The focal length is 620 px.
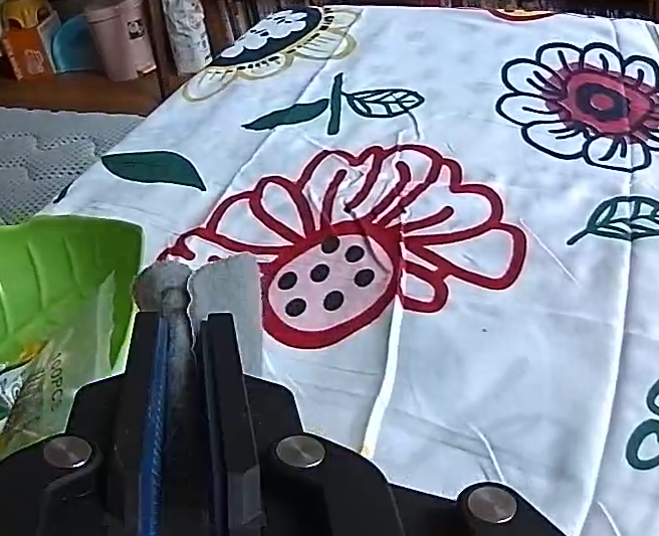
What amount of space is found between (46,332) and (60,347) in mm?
62

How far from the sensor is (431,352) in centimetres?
28.1

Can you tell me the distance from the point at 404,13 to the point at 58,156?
839 millimetres

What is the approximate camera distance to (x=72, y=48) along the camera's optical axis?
2.427 meters

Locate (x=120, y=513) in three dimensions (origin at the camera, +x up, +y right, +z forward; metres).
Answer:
(-0.033, -0.025, 0.073)

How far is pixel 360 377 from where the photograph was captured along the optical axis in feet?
0.913

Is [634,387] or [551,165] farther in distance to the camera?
[551,165]

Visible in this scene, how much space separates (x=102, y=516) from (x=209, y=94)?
46.0cm

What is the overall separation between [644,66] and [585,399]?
0.942 ft

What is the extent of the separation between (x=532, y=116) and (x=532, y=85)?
0.039 metres

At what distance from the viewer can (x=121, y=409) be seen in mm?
89

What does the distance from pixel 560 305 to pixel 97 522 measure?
25.6cm

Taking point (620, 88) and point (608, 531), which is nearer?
point (608, 531)

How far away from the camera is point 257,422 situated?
9.5cm

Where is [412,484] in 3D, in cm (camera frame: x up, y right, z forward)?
(-8.7, 3.6, 23.8)

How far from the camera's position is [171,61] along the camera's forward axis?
2214 millimetres

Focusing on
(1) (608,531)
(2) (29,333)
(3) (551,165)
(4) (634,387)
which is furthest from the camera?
(3) (551,165)

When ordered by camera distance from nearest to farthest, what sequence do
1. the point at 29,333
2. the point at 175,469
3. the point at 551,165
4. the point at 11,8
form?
the point at 175,469 → the point at 29,333 → the point at 551,165 → the point at 11,8

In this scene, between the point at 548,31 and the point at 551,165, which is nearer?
the point at 551,165

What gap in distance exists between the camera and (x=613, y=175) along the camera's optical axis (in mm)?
339

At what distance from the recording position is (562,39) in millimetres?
454

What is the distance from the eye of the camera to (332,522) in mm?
75

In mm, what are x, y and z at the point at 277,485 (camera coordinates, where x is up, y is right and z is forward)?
(-31, -6, 85)
